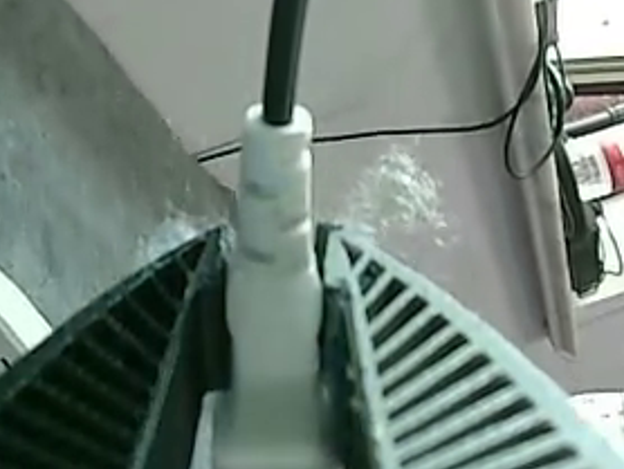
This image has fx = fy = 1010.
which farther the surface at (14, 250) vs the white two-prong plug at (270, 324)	the surface at (14, 250)
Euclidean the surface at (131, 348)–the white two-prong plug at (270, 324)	1.7 cm
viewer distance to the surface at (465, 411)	9.8 cm
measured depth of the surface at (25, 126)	46.2 cm
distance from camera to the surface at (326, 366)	11.6 cm
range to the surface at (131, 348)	10.6 cm
